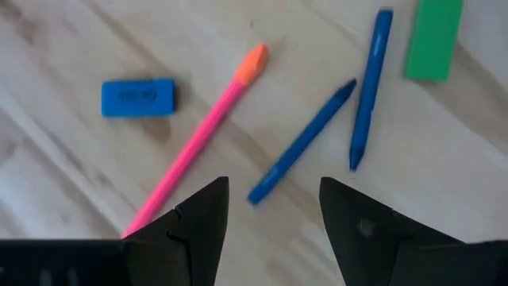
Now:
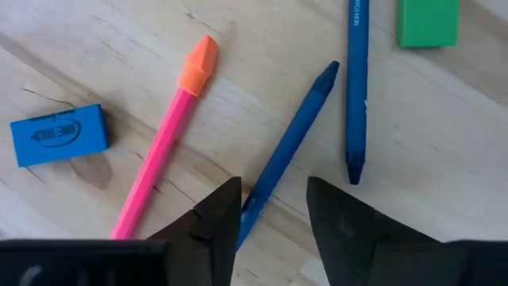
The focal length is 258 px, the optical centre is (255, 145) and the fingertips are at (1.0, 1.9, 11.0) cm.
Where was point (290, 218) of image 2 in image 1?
[300, 190]
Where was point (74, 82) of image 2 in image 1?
[153, 58]
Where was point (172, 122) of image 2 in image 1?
[224, 104]
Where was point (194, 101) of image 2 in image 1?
[244, 89]
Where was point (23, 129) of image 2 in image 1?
[112, 89]
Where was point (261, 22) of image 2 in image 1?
[304, 42]
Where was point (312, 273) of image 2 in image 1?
[310, 234]
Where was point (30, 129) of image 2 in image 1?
[117, 90]
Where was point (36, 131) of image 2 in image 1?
[122, 92]
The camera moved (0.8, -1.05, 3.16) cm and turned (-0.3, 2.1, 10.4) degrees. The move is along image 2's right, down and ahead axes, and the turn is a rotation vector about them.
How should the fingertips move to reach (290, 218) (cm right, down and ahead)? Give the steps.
Same point in image 1: (300, 190)
Lens distortion: small
With the camera's turn undone = (300, 190) rotated by (0.3, -2.1, -10.4) degrees = (298, 180)
Disparity in y = 180 − 218 = -38 px
Pixels from centre = 180 − 145 = 35 px
Depth = (focal length × move down − pixels from centre × move ahead) / disparity = (258 × (-1.05) − 35 × 3.16) / (-38) = (-270.9 − 110.6) / (-38) = -381.5 / (-38) = 10.0 cm
Right of the camera = (x − centre x) × depth / focal length = (290 − 255) × 10.0 / 258 = 1.4 cm
Down from the camera = (y − centre y) × depth / focal length = (218 − 145) × 10.0 / 258 = 2.8 cm
Offset = (right, down, depth) − fingertips = (1.4, 2.8, 10.0) − (1.0, 1.9, 11.0) = (0.4, 0.9, -1.0) cm
If I closed now, would that point be between the fingertips? yes
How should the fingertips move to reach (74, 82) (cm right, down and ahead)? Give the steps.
Same point in image 1: (153, 58)
Lens distortion: small
With the camera's turn undone = (153, 58) rotated by (0.3, -2.1, -10.4) degrees = (127, 76)
Disparity in x = 127 − 74 = 53 px
Pixels from centre = 127 − 255 = -128 px
Depth = (focal length × move right − pixels from centre × move ahead) / disparity = (258 × 0.8 − (-128) × 3.16) / 53 = (206.4 − (-404.48)) / 53 = 610.88 / 53 = 11.5 cm
Right of the camera ≈ -8.2 cm
Down from the camera ≈ -2.9 cm
Offset = (right, down, depth) − fingertips = (-8.2, -2.9, 11.5) − (1.0, 1.9, 11.0) = (-9.2, -4.8, 0.5) cm
If I closed now, would that point be between the fingertips? no
